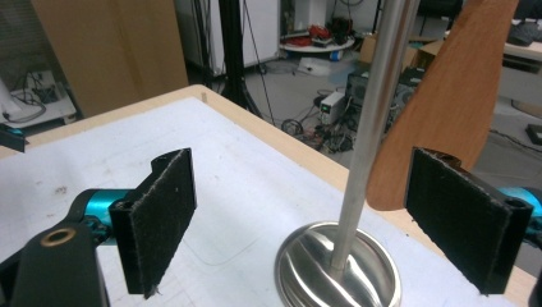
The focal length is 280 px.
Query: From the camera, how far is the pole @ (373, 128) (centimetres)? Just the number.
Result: 20.0
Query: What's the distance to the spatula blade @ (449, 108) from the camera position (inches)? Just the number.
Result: 5.6
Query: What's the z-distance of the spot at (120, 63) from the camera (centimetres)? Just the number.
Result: 178.3
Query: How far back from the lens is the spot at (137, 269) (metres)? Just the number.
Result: 0.066
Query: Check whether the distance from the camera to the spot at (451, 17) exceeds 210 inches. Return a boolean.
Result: false
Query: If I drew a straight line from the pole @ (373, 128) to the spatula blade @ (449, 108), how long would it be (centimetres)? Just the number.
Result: 6.1
